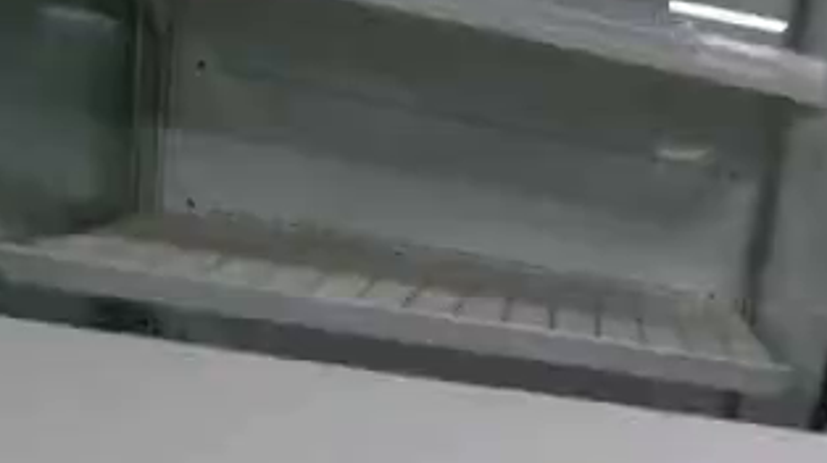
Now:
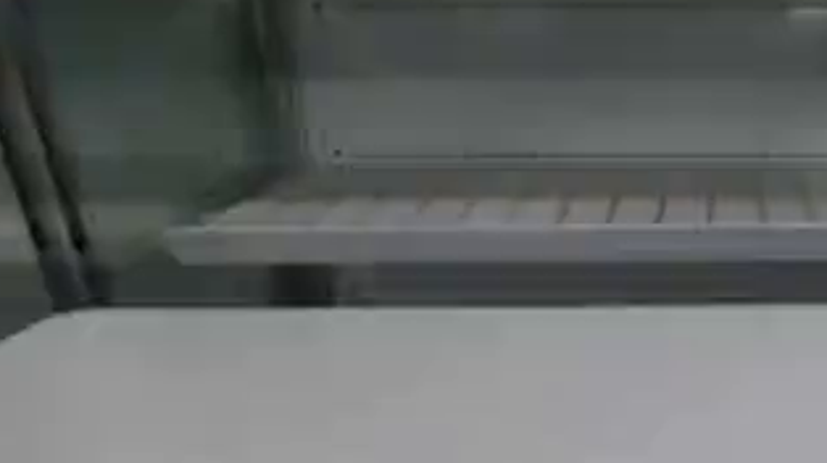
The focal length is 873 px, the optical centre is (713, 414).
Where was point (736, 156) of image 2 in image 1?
[583, 275]
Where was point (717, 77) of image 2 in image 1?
[576, 203]
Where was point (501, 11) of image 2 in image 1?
[385, 108]
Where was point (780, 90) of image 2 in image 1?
[631, 225]
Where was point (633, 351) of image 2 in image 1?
[466, 420]
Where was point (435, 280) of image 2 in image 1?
[270, 340]
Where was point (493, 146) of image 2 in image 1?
[354, 225]
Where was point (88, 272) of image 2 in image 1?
out of view
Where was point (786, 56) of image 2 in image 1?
[640, 197]
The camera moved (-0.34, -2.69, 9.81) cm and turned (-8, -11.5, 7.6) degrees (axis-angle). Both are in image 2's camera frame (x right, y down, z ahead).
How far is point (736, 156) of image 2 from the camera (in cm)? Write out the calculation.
Match in image 1: (583, 275)
Lens distortion: small
With the camera's turn undone = (583, 275) rotated by (8, 11.5, -7.6) degrees = (732, 156)
Disparity in x = 732 − 736 = -4 px, too small to triangulate
Depth by eye ≈ 126.5 cm
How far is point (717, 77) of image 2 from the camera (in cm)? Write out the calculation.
Match in image 1: (576, 203)
Lens distortion: small
With the camera's turn undone = (576, 203) rotated by (8, 11.5, -7.6) degrees = (714, 82)
Disparity in y = 82 − 77 = 5 px, too small to triangulate
Depth by eye ≈ 122.9 cm
